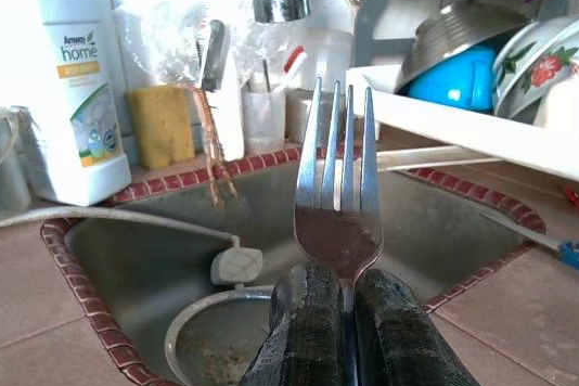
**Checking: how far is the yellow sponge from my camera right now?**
It's about 506 mm away.

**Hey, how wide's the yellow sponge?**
I'd put it at 64 mm.

